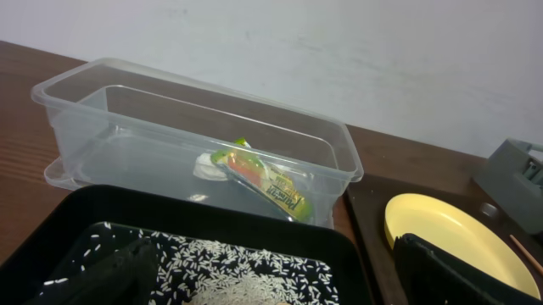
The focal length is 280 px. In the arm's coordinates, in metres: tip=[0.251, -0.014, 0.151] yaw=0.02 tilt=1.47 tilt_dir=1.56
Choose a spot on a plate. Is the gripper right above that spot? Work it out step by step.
Plate: at (419, 215)
Going straight down, the gripper lands: below the picture
Offset right in the picture ≈ 0.268 m
Offset up in the picture ≈ 0.231 m
Picture right, in the arm's axes = (cos(yaw), sin(yaw)) = (cos(0.02), sin(0.02)) = (1.000, 0.020)
Picture up, in the arm's axes = (-sin(yaw), cos(yaw)) = (-0.020, 1.000)
Move = offset right × picture right + offset up × picture up = 0.268 × (1.000, 0.020) + 0.231 × (-0.020, 1.000) = (0.263, 0.236) m
Goal = tip + move = (0.251, -0.014) + (0.263, 0.236) = (0.514, 0.222) m
Length of the move = √(0.263² + 0.236²) = 0.353 m
Lined up (within 0.02 m)? 0.353 ≥ 0.02, so no
